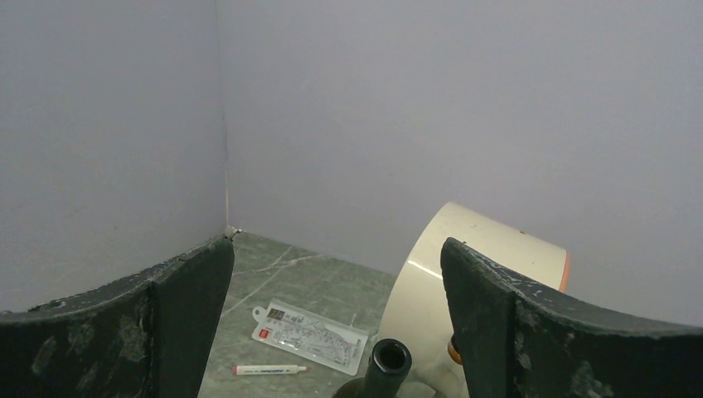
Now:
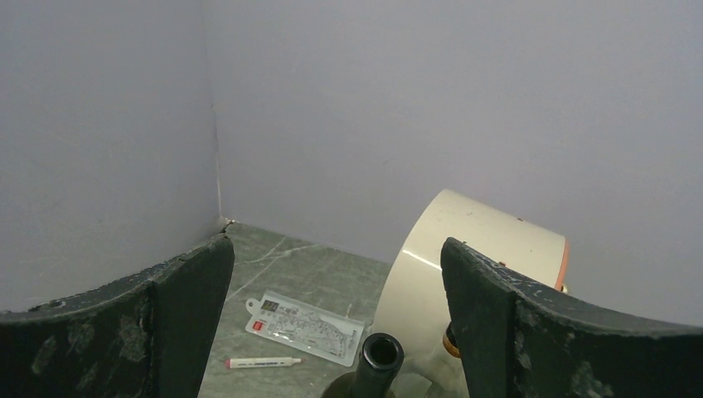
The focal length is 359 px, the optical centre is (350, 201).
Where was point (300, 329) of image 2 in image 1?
[305, 337]
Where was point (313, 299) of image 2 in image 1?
[318, 308]
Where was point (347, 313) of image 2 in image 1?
[352, 323]
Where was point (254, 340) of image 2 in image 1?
[261, 347]
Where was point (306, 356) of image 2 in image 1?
[311, 365]
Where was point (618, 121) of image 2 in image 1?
[617, 138]
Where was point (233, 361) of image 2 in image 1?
[239, 368]
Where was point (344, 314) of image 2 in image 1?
[349, 323]
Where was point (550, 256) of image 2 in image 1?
[551, 269]
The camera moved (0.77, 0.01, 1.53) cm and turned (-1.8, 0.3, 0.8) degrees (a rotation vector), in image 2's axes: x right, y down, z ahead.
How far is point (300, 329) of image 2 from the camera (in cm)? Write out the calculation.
Same point in image 1: (305, 337)
Lens distortion: small
With the camera's turn undone = (305, 337) rotated by (1.8, -0.3, -0.8) degrees = (305, 325)
Parallax in x = 305 - 300 = 5 px, too small to triangulate
Depth by eye ≈ 56.6 cm
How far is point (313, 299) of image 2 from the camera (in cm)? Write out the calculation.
Same point in image 1: (318, 308)
Lens distortion: small
With the camera's turn undone = (318, 308) rotated by (1.8, -0.3, -0.8) degrees = (318, 296)
Parallax in x = 318 - 313 = 5 px, too small to triangulate
Depth by eye ≈ 61.9 cm
